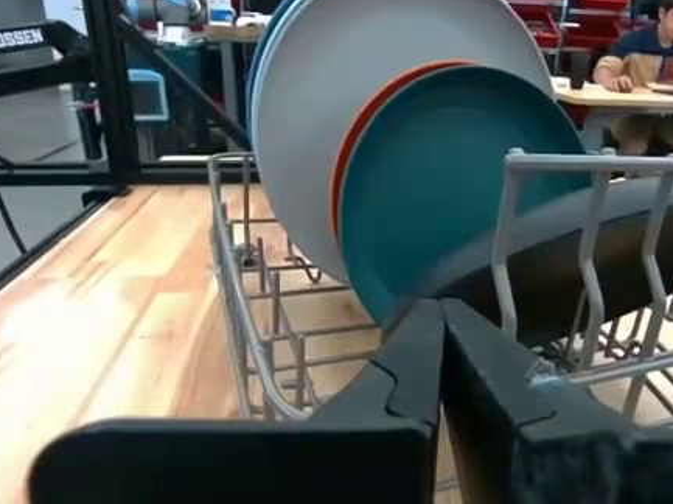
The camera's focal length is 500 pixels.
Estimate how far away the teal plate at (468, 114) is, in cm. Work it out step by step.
True size ~ 15.8 cm
Opposite edges: (342, 249), (532, 86)
Size in pixels = sqrt((532 - 342)**2 + (249 - 86)**2) = 250 px
Depth = focal length * true size / size in pixels = 500 * 15.8 / 250 = 31.6 cm
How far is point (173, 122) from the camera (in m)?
2.467
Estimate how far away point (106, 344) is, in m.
0.382
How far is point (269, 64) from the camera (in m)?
0.340
